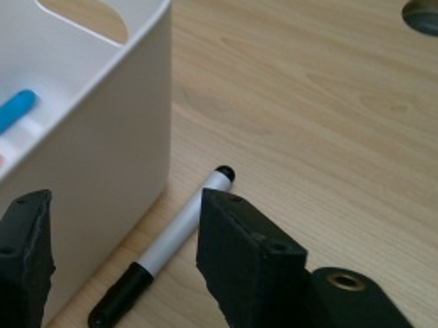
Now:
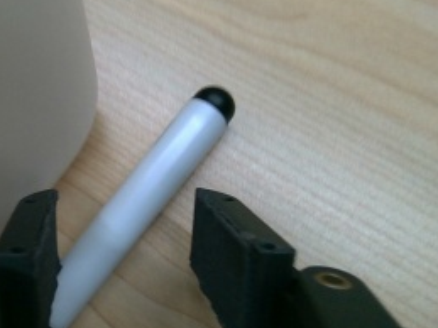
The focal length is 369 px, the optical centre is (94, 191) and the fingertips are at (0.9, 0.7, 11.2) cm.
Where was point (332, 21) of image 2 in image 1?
[284, 135]
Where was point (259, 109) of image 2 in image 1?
[249, 177]
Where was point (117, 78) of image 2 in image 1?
[174, 159]
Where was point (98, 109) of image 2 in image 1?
[165, 176]
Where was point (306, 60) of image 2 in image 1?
[273, 154]
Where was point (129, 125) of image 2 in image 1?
[181, 185]
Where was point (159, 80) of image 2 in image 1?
[195, 161]
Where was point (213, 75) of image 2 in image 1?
[224, 159]
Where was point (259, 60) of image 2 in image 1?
[248, 153]
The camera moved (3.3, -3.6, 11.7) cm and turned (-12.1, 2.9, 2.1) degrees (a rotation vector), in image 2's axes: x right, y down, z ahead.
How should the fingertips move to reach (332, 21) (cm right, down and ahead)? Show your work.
Match in image 1: (284, 135)
Lens distortion: small
Without the rotation = (284, 135) rotated by (12.1, -2.9, -2.1) degrees = (267, 47)
Parallax in x = 267 − 332 = -65 px
Pixels from centre = 267 − 94 = 173 px
Depth = (focal length × move right − pixels from centre × move ahead) / parallax = (369 × 3.3 − 173 × 11.7) / (-65) = (1217.7 − 2024.1) / (-65) = -806.4 / (-65) = 12.4 cm
Right of the camera = (x − centre x) × depth / focal length = (332 − 94) × 12.4 / 369 = 8.0 cm
Down from the camera = (y − centre y) × depth / focal length = (21 − 191) × 12.4 / 369 = -5.7 cm
Offset = (right, down, depth) − fingertips = (8.0, -5.7, 12.4) − (0.9, 0.7, 11.2) = (7.1, -6.4, 1.2) cm
Would the fingertips close on that exact spot? no
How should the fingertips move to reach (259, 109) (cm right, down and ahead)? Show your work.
Match in image 1: (249, 177)
Lens distortion: small
Without the rotation = (249, 177) rotated by (12.1, -2.9, -2.1) degrees = (230, 93)
Parallax in x = 230 − 259 = -29 px
Pixels from centre = 230 − 94 = 136 px
Depth = (focal length × move right − pixels from centre × move ahead) / parallax = (369 × 3.3 − 136 × 11.7) / (-29) = (1217.7 − 1591.2) / (-29) = -373.5 / (-29) = 12.9 cm
Right of the camera = (x − centre x) × depth / focal length = (259 − 94) × 12.9 / 369 = 5.8 cm
Down from the camera = (y − centre y) × depth / focal length = (109 − 191) × 12.9 / 369 = -2.9 cm
Offset = (right, down, depth) − fingertips = (5.8, -2.9, 12.9) − (0.9, 0.7, 11.2) = (4.9, -3.6, 1.7) cm
Would the fingertips close on that exact spot? no
